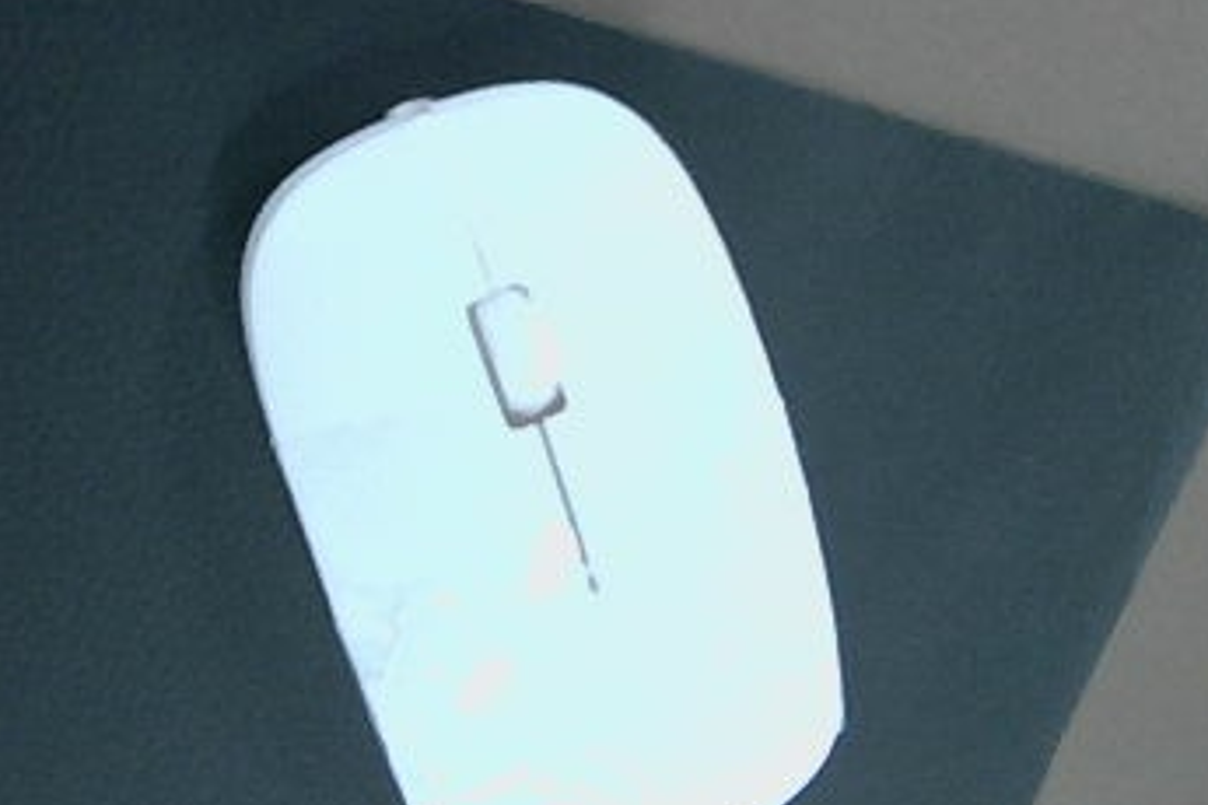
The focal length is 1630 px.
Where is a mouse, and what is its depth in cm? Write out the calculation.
Pixel: (516, 383)
Edge pixels: (315, 564), (782, 403)
Size in the image = √((782 - 315)² + (564 - 403)²) = 494 px
True size ≈ 6.2 cm
Distance = focal length × true size / size in the image = 1630 × 6.2 / 494 = 20.5 cm
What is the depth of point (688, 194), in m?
0.200
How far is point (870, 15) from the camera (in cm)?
20.8
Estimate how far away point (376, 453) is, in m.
0.195
